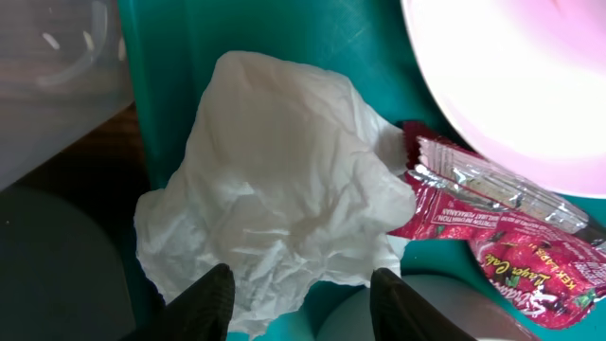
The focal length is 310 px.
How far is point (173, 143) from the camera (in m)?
0.112
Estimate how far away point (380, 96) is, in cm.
11.8
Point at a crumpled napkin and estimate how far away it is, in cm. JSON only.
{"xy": [275, 180], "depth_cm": 8.7}
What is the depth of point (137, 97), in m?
0.101
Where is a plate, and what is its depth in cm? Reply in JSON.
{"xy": [512, 85], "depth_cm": 10.2}
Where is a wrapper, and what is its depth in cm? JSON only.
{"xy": [501, 232], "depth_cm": 11.8}
